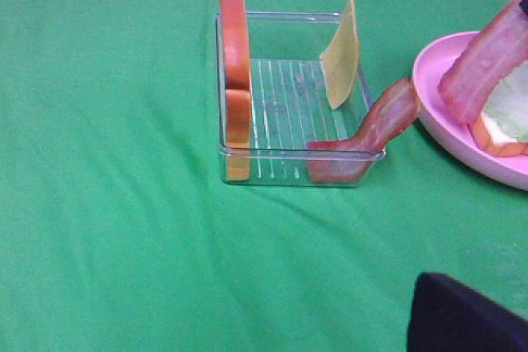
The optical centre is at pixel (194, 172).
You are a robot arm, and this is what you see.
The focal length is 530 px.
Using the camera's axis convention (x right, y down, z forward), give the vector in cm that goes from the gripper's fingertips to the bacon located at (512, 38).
(25.7, -14.0, 31.7)

